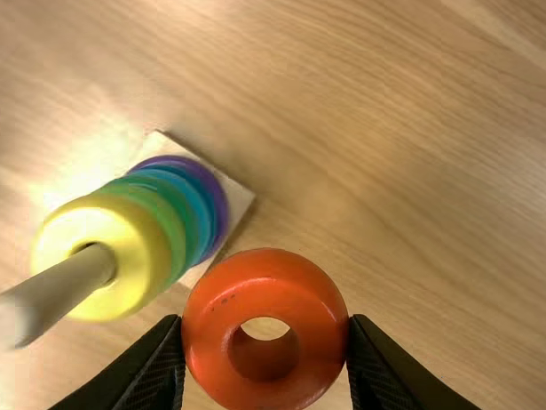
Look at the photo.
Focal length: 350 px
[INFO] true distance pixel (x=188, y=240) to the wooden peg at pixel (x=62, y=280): 3 inches.
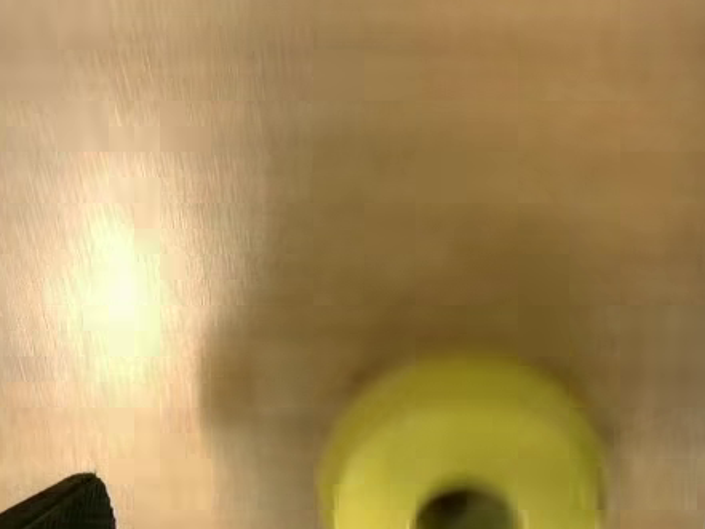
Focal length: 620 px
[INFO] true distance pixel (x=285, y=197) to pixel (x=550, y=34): 2 inches.
